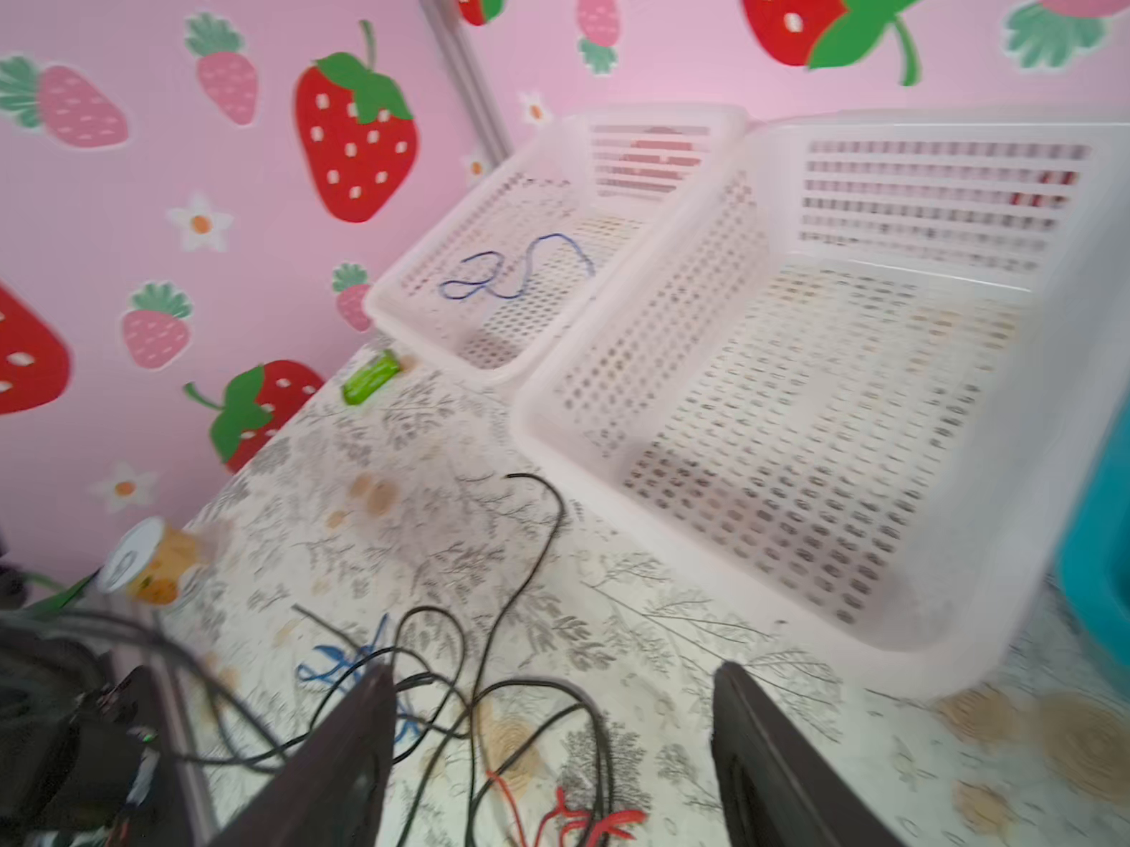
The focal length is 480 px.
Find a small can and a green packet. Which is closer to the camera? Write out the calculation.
Small can: at (157, 557), depth ~ 47.6 cm
Green packet: at (363, 383), depth ~ 59.1 cm
Compare the depths: 47.6 < 59.1
Closer to the camera: small can
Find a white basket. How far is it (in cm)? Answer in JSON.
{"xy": [831, 401], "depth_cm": 34.9}
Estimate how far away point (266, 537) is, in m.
0.517
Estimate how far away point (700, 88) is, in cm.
51.9
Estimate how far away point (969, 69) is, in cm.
37.1
